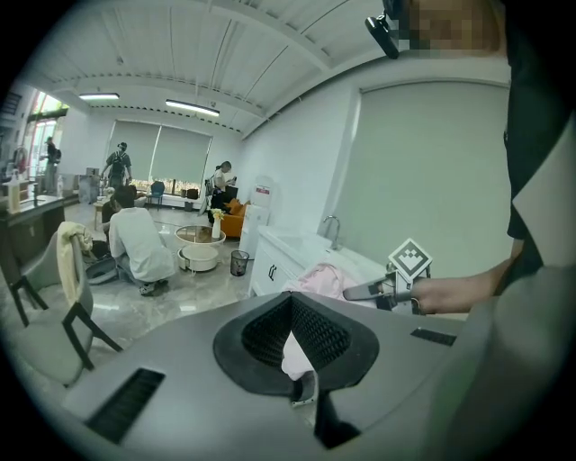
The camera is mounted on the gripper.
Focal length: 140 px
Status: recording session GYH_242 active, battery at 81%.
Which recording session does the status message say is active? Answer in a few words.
GYH_242
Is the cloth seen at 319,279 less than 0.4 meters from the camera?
yes
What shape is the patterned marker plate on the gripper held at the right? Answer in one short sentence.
It is a square turned on its corner, like a diamond.
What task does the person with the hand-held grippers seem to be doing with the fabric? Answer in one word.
Folding
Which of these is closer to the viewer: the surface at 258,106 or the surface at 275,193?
surface at 275,193
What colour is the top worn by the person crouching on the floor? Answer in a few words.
White or light grey
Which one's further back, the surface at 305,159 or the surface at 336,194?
surface at 305,159
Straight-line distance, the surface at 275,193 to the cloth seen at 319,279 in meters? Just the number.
1.90
